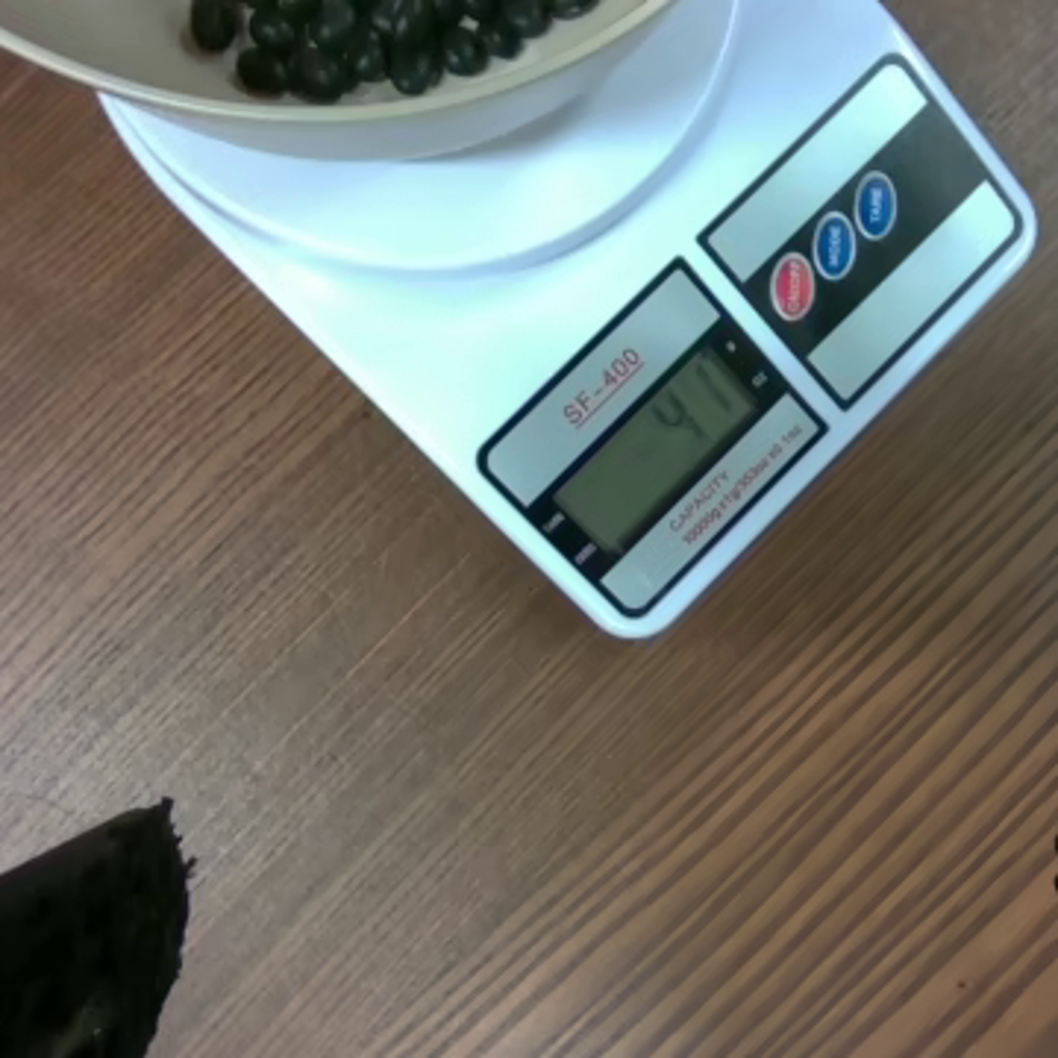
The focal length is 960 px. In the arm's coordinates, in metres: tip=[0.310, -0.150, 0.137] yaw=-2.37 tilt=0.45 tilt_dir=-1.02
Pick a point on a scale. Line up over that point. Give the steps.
Scale: pixel (630, 298)
Spot straight below the gripper: (583, 650)
Gap right in the picture ≈ 0.009 m
Gap up in the picture ≈ 0.084 m
Picture right, in the arm's axes = (cos(yaw), sin(yaw)) = (cos(-2.37), sin(-2.37)) = (-0.717, -0.697)
Picture up, in the arm's axes = (-sin(yaw), cos(yaw)) = (0.697, -0.717)
Move = gap right × picture right + gap up × picture up = 0.009 × (-0.717, -0.697) + 0.084 × (0.697, -0.717) = (0.052, -0.067) m
Goal = tip + move = (0.310, -0.150) + (0.052, -0.067) = (0.362, -0.217) m
Length of the move = √(0.052² + (-0.067)²) = 0.085 m
Already lined up (within 0.02 m)? 0.085 ≥ 0.02, so no
